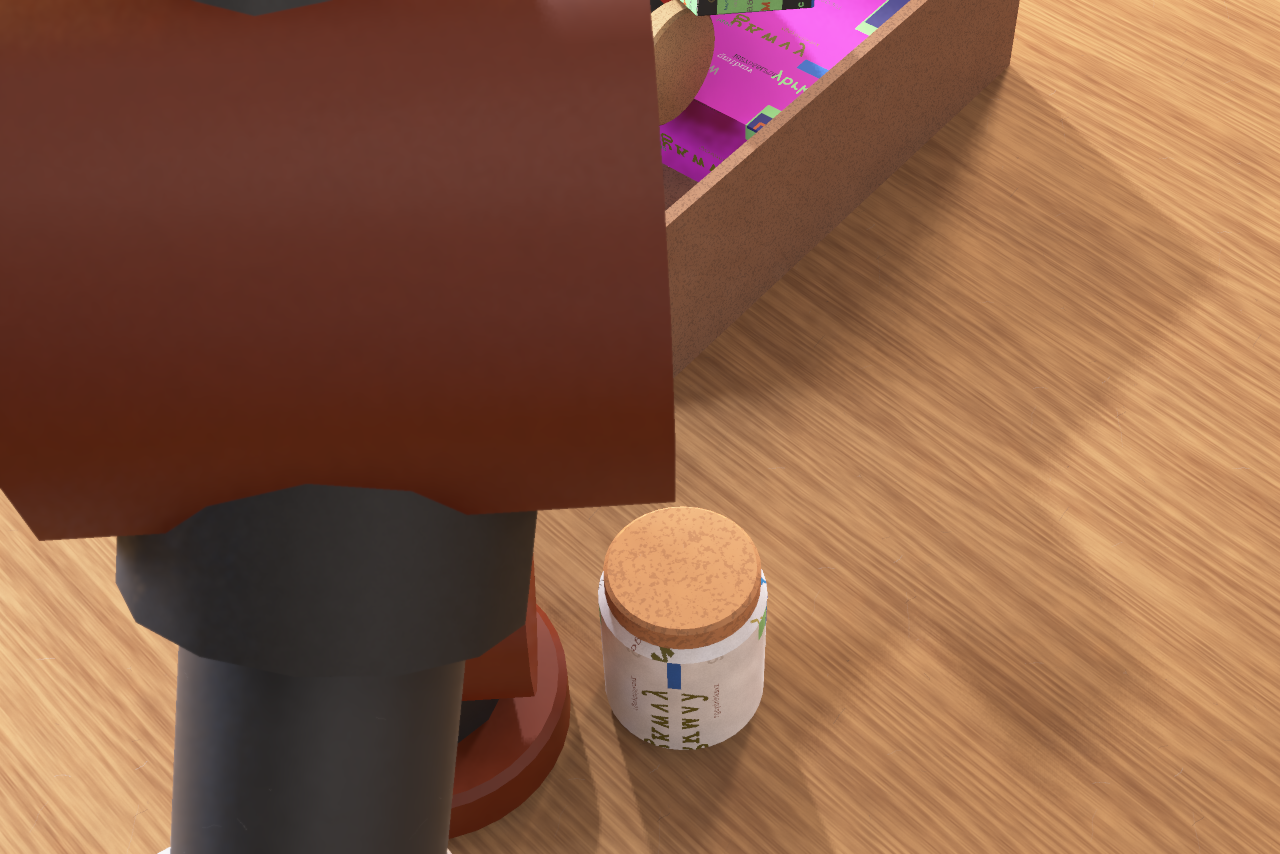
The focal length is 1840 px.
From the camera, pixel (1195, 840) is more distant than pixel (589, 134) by 55.1 centimeters.
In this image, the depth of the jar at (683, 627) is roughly 80.8 centimeters.
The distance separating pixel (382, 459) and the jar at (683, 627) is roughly 50.8 centimeters.
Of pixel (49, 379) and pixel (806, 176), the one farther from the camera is pixel (806, 176).
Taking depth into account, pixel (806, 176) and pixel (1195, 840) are 42.1 centimeters apart.
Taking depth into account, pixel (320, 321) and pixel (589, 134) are 5.3 centimeters apart.
